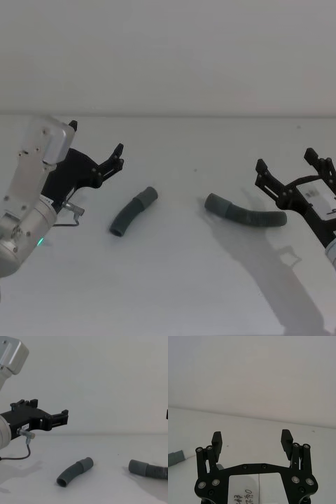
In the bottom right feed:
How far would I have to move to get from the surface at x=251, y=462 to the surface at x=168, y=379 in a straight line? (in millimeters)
407 millimeters.
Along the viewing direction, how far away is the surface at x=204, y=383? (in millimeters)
455 millimeters.
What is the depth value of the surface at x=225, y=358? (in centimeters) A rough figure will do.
40 centimeters.
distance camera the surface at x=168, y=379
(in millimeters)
466 millimeters.
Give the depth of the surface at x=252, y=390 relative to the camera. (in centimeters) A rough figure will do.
44 centimeters.
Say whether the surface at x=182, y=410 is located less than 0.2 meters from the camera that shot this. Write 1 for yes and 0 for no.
0
